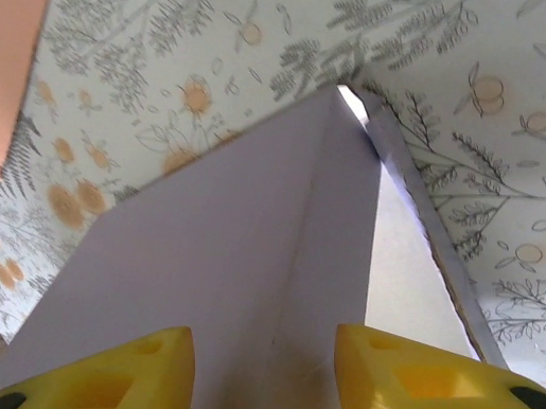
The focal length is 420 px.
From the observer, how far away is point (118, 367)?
0.236ft

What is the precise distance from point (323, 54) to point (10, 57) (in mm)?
216

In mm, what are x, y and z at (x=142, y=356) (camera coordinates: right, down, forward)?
(-24, 28, 76)

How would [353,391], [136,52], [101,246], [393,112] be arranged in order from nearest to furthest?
1. [353,391]
2. [393,112]
3. [136,52]
4. [101,246]

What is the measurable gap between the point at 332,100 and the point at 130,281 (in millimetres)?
113

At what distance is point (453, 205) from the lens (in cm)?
17.5

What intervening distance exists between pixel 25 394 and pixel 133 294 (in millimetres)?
103

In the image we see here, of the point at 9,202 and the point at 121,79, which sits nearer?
the point at 121,79

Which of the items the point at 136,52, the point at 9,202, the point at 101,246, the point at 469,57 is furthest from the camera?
the point at 9,202

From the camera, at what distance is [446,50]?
14.9 centimetres

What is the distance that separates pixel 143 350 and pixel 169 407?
1.2 centimetres

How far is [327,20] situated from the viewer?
0.16m

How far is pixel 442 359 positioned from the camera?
0.243 ft

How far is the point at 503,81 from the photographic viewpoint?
145 millimetres

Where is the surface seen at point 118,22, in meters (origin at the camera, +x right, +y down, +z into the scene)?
(-0.083, -0.098, 0.215)

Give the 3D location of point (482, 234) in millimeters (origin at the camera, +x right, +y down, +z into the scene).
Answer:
(88, 12, 175)

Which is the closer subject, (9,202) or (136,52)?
(136,52)

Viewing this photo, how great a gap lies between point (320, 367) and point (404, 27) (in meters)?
0.12

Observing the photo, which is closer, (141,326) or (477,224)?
(141,326)

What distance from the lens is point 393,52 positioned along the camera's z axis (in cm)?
15.8

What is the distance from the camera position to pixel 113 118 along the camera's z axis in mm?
252

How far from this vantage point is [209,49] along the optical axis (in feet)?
0.64

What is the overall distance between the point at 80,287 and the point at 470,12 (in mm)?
214
